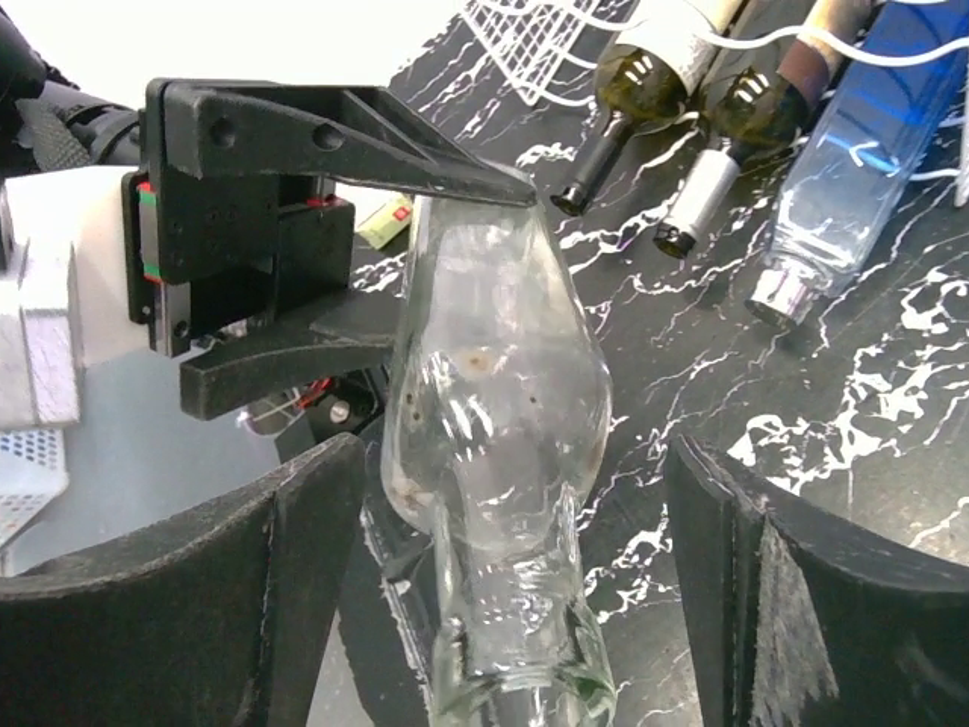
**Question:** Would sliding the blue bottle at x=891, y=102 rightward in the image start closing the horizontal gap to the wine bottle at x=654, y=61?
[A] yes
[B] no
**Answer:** [B]

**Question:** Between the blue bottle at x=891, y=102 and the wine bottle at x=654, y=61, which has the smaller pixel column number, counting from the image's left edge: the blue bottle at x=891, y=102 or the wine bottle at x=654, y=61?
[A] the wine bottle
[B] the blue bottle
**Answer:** [A]

